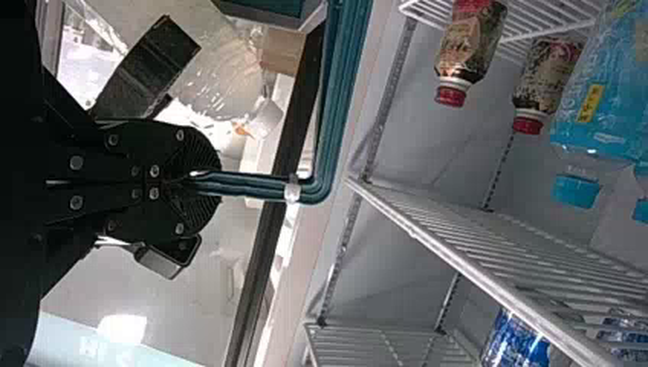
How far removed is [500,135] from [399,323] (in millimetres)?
442

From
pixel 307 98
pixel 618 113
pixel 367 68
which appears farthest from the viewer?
pixel 307 98

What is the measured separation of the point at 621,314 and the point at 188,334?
1.212 metres

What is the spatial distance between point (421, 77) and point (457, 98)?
204 millimetres

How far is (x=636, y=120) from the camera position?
24.5 cm

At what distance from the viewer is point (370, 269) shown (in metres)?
0.651

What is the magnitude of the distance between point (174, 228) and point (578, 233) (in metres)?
0.604

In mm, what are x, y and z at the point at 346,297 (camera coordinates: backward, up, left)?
(-649, -227, -43)

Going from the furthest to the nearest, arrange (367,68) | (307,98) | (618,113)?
(307,98)
(367,68)
(618,113)

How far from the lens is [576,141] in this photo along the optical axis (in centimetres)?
25.9

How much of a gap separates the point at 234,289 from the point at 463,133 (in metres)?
0.870

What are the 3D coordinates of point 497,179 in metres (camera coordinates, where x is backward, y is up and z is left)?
(-0.675, 0.005, -0.354)

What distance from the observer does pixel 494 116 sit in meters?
0.657

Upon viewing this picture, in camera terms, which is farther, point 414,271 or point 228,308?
point 228,308

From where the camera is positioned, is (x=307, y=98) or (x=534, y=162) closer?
(x=534, y=162)

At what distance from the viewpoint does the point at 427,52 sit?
0.595m

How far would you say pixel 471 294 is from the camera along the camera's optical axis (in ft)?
2.321

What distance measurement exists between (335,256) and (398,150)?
9.05 inches

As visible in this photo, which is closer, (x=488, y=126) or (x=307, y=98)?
(x=488, y=126)

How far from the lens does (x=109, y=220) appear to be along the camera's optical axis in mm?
131

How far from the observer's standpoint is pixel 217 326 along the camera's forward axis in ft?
3.750

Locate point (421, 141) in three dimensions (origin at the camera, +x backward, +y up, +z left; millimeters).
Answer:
(-631, 77, -184)

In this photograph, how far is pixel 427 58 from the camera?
599 mm
